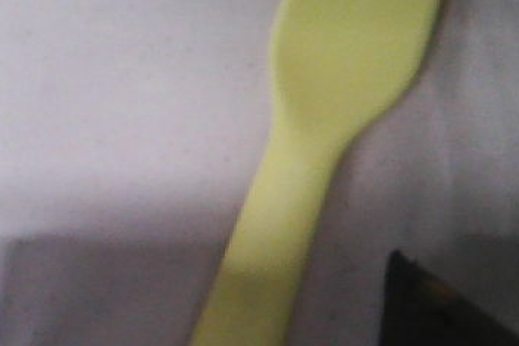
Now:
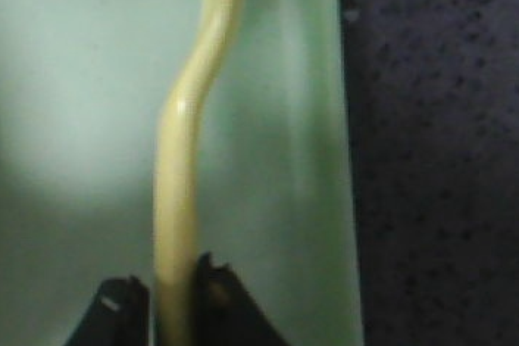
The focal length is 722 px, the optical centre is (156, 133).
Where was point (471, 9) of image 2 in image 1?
out of view
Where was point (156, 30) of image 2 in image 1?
out of view
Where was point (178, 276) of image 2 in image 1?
moved
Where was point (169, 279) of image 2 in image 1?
moved
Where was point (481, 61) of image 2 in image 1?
out of view
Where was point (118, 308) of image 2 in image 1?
on the gripper
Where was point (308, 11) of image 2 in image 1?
out of view
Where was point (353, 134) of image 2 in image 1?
out of view
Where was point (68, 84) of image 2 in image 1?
out of view
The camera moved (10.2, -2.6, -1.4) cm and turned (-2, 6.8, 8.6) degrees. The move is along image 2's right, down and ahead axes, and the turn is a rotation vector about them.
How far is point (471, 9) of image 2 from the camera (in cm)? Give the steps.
Same point in image 1: out of view, so can't triangulate
Estimated depth ≈ 14.1 cm
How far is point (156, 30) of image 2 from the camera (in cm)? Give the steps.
Same point in image 1: out of view, so can't triangulate
Estimated depth ≈ 14.2 cm
